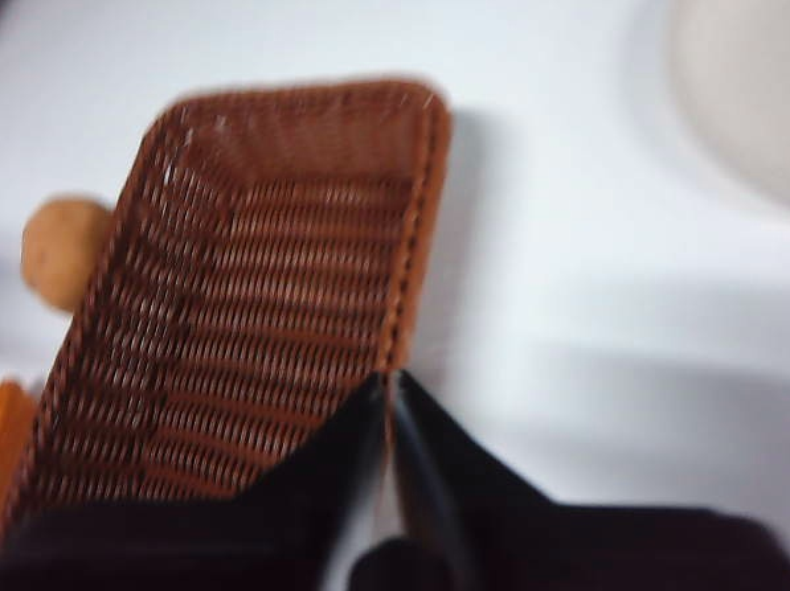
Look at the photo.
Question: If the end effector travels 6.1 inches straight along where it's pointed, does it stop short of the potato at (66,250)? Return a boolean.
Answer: True

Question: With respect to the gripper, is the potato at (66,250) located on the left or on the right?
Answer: Left

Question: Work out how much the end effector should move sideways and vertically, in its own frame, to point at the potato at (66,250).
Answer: Left: 7.4 inches, down: 1.6 inches

